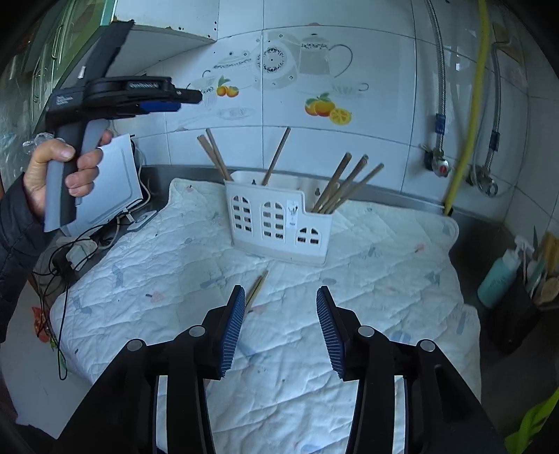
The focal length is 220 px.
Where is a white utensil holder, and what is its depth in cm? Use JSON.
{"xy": [272, 219], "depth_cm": 36.1}
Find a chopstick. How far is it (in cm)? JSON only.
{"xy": [346, 158], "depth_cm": 22.0}
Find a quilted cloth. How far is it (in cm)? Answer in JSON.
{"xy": [280, 399], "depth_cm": 19.4}
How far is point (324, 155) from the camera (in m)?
0.442
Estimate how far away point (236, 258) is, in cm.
40.2
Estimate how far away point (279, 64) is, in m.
0.355
